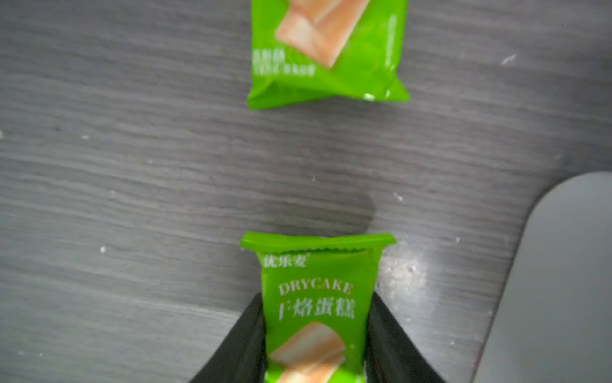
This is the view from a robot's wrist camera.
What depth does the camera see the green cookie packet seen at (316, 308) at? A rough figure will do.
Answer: Looks like 7 centimeters.
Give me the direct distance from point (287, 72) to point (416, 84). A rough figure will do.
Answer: They're about 4 centimeters apart.
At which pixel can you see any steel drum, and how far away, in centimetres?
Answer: No steel drum in view, so I can't say.
